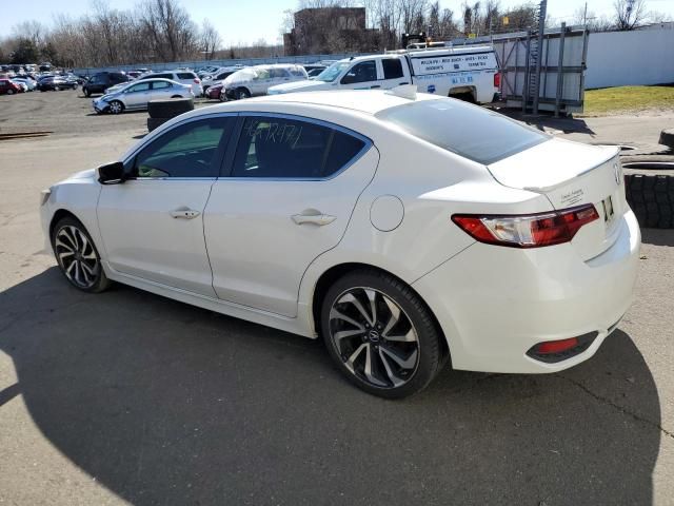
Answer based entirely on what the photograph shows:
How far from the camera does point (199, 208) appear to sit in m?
3.62

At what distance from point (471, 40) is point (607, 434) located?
28.6 metres

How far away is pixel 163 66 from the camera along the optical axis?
211 ft

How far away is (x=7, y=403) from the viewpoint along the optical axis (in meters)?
3.26

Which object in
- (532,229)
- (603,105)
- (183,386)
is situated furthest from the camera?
(603,105)

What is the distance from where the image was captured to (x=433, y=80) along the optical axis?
1759cm

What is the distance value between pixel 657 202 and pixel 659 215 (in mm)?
133

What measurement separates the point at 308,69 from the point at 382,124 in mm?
31413

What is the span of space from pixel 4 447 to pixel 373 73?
620 inches

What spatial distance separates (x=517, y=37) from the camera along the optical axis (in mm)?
18719

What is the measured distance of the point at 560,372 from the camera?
3.24 meters

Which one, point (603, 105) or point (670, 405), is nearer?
point (670, 405)

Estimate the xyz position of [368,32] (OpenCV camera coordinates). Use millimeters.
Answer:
(4422, -31406, 77438)

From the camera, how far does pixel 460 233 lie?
2545 mm

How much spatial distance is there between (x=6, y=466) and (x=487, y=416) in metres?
2.47

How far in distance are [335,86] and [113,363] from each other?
46.0 ft

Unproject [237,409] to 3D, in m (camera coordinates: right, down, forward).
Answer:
(-0.56, 0.88, 3.07)

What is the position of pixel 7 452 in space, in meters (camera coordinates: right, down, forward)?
(-1.72, 1.04, 2.84)

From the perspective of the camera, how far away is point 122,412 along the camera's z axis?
3.11 m

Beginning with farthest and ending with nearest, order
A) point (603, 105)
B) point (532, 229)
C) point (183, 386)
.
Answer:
point (603, 105) > point (183, 386) > point (532, 229)

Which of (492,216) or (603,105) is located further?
(603,105)

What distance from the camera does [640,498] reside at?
2277mm
